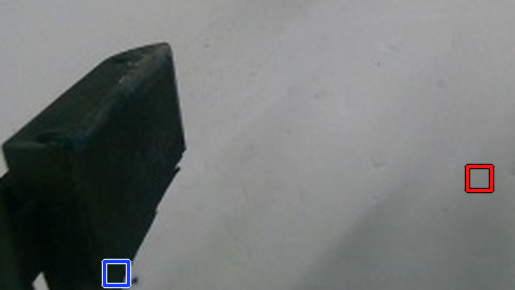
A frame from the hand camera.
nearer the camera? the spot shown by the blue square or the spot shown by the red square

It looks like the spot shown by the blue square is nearer.

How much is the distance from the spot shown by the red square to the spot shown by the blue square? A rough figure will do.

About 9 centimetres, straight-line.

